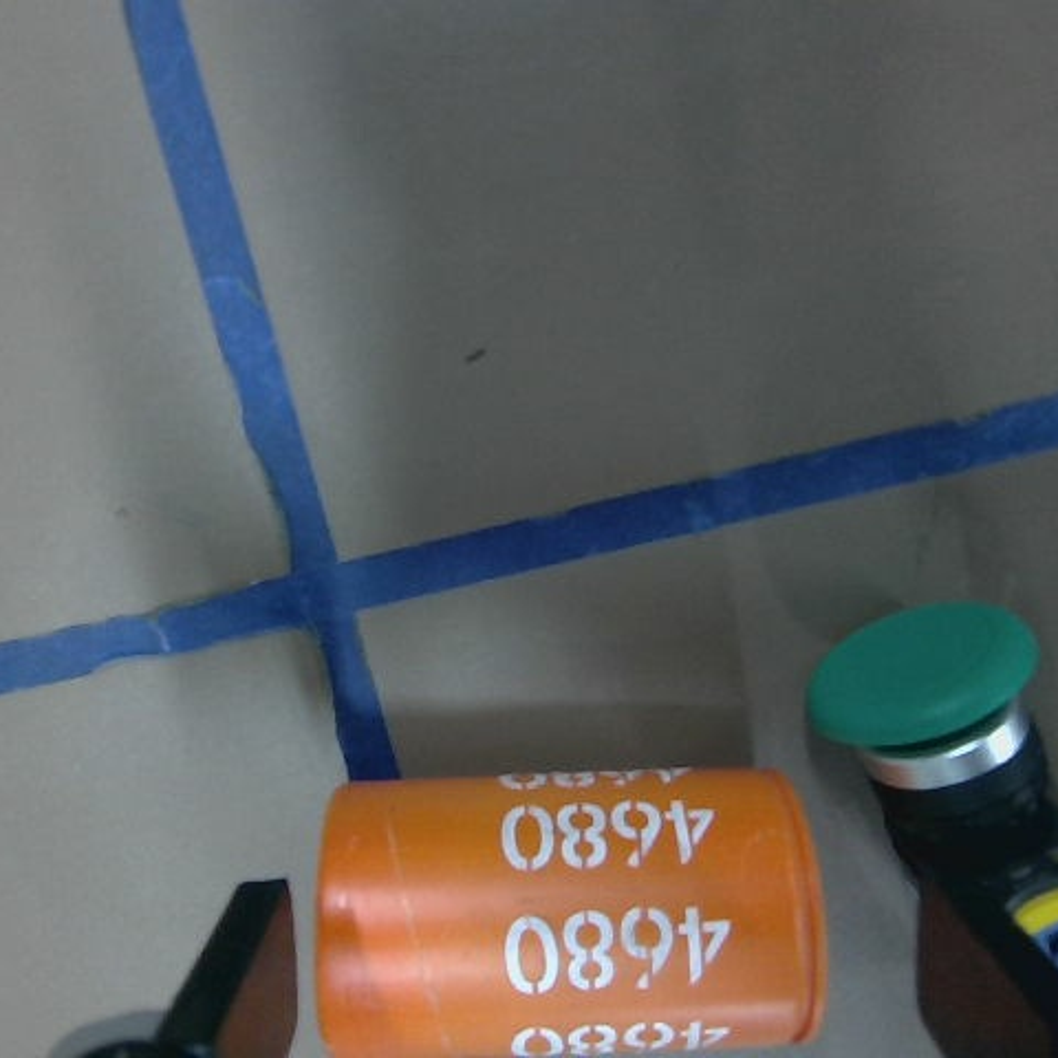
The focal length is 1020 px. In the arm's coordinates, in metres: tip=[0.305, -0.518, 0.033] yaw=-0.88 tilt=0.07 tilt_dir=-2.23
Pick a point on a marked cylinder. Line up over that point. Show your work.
Marked cylinder: at (569, 904)
Spot straight below the gripper: (596, 899)
Gap right in the picture ≈ -0.004 m
Gap up in the picture ≈ 0.000 m
Picture right, in the arm's axes = (cos(yaw), sin(yaw)) = (cos(-0.88), sin(-0.88)) = (0.637, -0.771)
Picture up, in the arm's axes = (-sin(yaw), cos(yaw)) = (0.771, 0.637)
Move = gap right * picture right + gap up * picture up = -0.004 * (0.637, -0.771) + 0.000 * (0.771, 0.637) = (-0.003, 0.003) m
New position = tip + move = (0.305, -0.518) + (-0.003, 0.003) = (0.302, -0.515) m
Distance to move = sqrt((-0.003)^2 + 0.003^2) = 0.004 m
Lined up to begin with (within 0.02 m)? 0.004 < 0.02, so yes
